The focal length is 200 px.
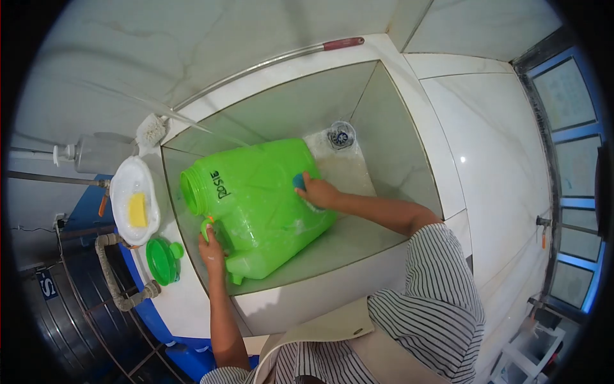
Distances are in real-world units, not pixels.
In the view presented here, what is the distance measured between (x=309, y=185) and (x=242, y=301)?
0.328 meters

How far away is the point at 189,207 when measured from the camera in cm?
44.2

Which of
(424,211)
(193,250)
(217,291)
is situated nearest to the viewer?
(424,211)

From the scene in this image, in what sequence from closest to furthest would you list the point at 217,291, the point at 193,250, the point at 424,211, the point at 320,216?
the point at 424,211 < the point at 217,291 < the point at 193,250 < the point at 320,216

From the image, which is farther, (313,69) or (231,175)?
(231,175)

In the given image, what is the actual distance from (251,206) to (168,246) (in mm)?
234

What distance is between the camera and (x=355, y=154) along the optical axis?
0.780 metres

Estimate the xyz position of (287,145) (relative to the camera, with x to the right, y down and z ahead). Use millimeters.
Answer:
(-66, -135, 564)

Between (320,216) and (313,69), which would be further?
(320,216)

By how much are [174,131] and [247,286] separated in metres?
0.417

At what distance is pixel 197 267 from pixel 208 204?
0.523 feet

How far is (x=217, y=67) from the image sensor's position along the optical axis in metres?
0.338

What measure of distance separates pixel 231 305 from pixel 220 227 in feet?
0.751

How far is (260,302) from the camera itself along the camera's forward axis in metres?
0.378

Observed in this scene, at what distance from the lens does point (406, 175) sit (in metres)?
0.488

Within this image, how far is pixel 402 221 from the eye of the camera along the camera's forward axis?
329 mm

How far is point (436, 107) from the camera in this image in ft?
1.181

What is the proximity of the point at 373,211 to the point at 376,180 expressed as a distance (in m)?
0.391

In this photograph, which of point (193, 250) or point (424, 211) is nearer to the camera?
point (424, 211)

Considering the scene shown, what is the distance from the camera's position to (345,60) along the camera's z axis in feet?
1.183

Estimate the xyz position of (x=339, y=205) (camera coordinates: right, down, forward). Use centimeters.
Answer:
(6.6, 3.2, 44.4)

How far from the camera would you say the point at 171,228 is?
0.382 metres

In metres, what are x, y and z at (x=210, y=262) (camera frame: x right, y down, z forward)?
(-0.215, 0.153, 0.366)
